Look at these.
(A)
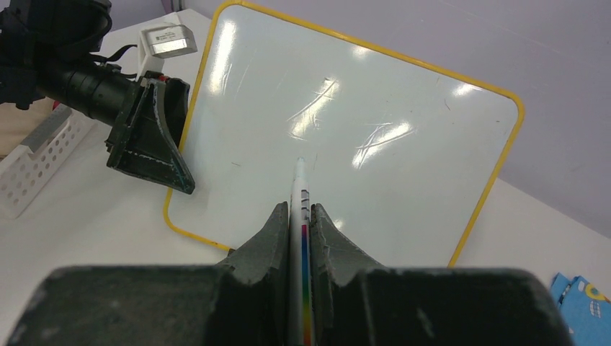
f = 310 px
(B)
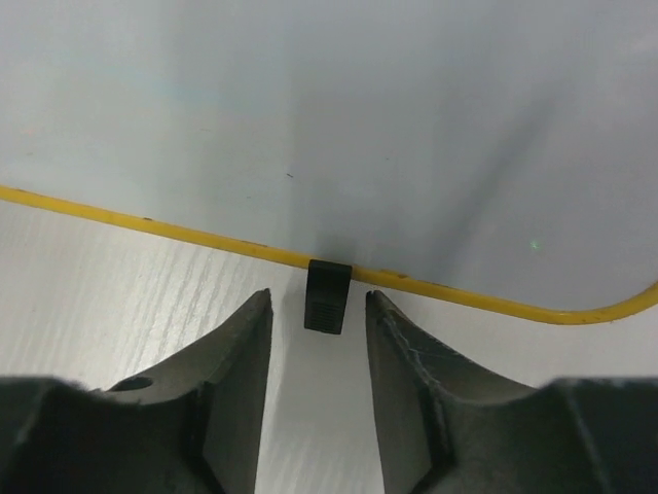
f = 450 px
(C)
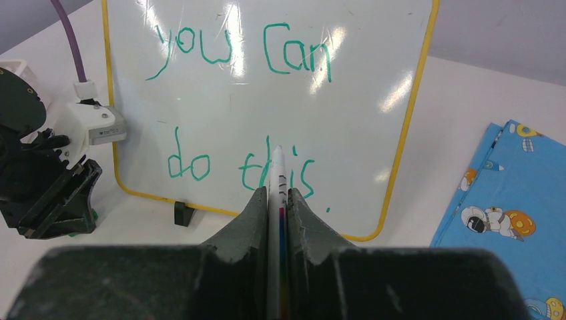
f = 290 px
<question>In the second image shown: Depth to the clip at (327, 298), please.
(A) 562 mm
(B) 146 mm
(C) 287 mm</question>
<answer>B</answer>
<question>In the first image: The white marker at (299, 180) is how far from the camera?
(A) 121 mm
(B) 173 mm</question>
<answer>B</answer>
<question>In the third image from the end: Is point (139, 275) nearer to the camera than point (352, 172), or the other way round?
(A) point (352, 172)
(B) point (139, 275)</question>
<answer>B</answer>
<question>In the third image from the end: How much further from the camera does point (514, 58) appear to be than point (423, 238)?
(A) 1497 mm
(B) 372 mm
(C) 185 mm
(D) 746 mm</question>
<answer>C</answer>
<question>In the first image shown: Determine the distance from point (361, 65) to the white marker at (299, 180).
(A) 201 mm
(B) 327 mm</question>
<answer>A</answer>
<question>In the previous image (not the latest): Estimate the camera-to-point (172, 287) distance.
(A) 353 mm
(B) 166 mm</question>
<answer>B</answer>
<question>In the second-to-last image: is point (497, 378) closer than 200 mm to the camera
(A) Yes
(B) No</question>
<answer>A</answer>
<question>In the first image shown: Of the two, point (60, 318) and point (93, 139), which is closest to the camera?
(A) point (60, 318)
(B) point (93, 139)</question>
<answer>A</answer>
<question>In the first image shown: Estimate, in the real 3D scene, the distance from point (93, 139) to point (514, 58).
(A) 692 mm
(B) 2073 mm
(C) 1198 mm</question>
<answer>A</answer>
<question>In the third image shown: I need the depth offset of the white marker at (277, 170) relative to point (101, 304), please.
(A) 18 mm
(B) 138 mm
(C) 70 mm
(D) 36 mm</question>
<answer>B</answer>
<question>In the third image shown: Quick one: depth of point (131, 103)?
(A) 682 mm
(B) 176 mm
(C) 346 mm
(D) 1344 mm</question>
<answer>C</answer>
